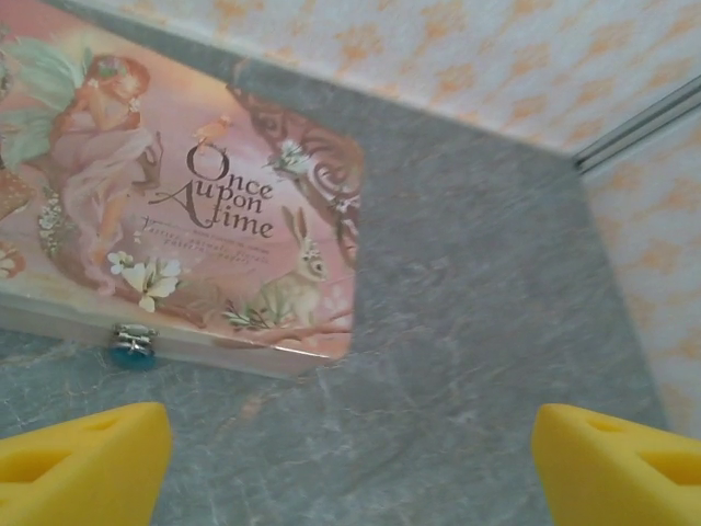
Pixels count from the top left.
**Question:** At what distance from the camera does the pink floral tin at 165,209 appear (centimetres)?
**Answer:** 24.6 cm

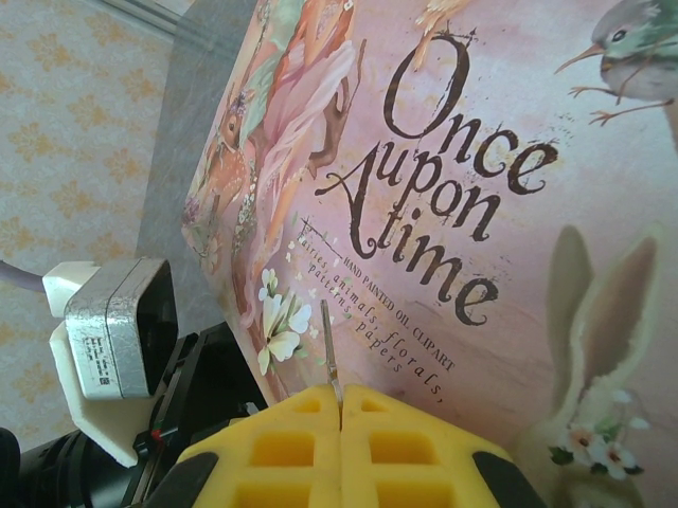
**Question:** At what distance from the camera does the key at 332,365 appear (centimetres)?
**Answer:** 11.5 cm

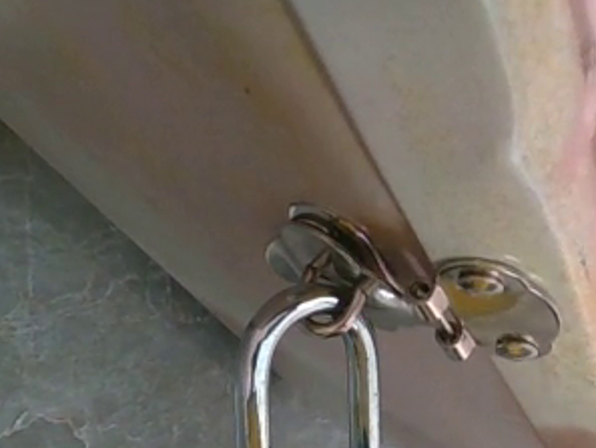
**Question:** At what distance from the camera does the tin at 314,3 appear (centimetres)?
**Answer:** 5.9 cm

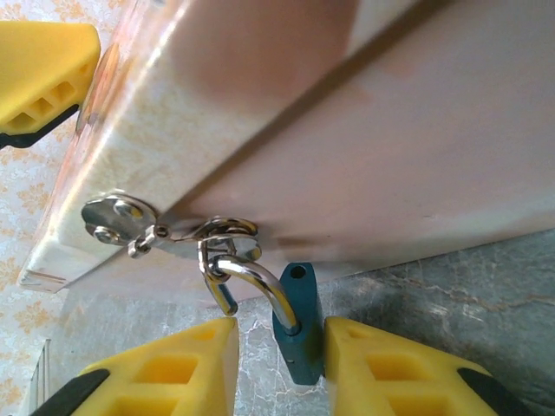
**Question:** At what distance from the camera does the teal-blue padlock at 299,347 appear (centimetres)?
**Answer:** 8.4 cm

